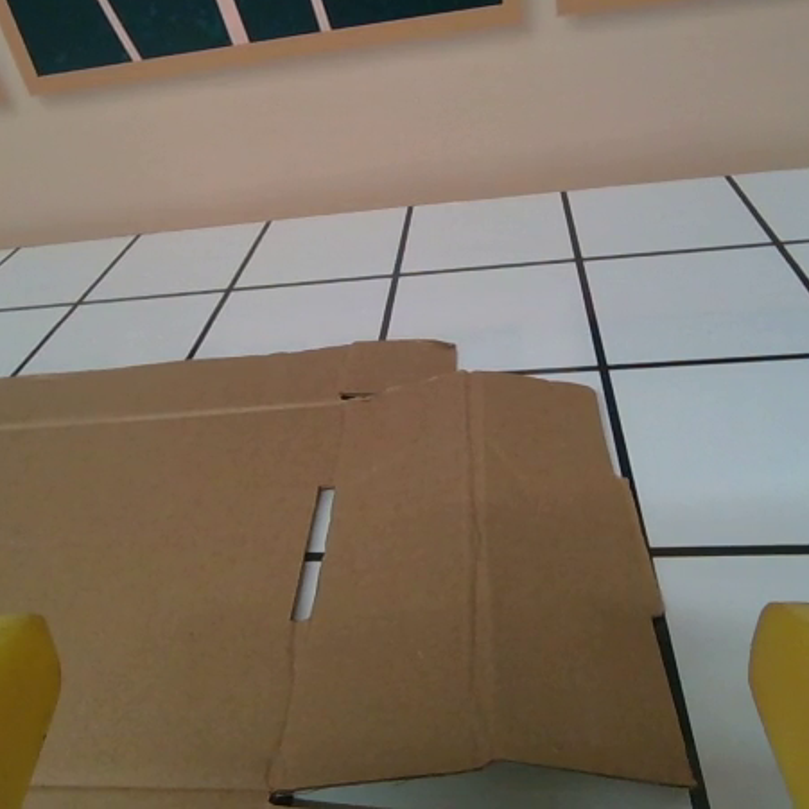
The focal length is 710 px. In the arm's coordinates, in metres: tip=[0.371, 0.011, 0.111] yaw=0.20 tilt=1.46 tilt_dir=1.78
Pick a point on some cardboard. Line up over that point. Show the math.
Cardboard: at (130, 504)
Going straight down, the gripper lands: below the image
Error right in the image: about -0.117 m
Error up in the image: about 0.148 m
Image right, in the arm's axes = (cos(yaw), sin(yaw)) = (cos(0.20), sin(0.20)) = (0.980, 0.199)
Image up, in the arm's axes = (-sin(yaw), cos(yaw)) = (-0.199, 0.980)
Move = error right * image right + error up * image up = -0.117 * (0.980, 0.199) + 0.148 * (-0.199, 0.980) = (-0.144, 0.122) m
Goal = tip + move = (0.371, 0.011) + (-0.144, 0.122) = (0.227, 0.133) m
Length of the move = sqrt((-0.144)^2 + 0.122^2) = 0.189 m
Lined up to begin with (within 0.02 m)? 0.189 >= 0.02, so no
